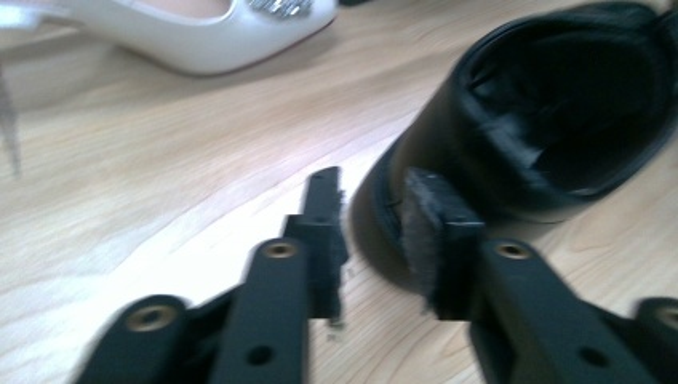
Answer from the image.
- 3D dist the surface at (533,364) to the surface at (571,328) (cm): 0.8
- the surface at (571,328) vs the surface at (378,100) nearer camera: surface at (571,328)
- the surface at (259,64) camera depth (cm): 22.5
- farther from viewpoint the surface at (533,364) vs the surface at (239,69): surface at (239,69)
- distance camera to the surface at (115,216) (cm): 17.2
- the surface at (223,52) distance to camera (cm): 19.6
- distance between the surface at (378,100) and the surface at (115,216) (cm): 16.7
